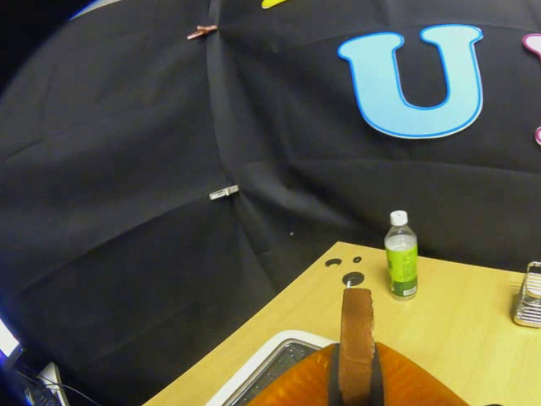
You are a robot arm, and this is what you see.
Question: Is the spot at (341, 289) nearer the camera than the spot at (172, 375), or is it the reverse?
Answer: spot at (341, 289)

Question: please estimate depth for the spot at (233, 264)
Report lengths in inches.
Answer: 35.0

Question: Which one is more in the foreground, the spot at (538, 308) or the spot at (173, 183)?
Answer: spot at (538, 308)

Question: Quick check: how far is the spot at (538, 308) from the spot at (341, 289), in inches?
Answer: 16.5

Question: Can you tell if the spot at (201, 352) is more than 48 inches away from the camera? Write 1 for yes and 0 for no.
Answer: 0

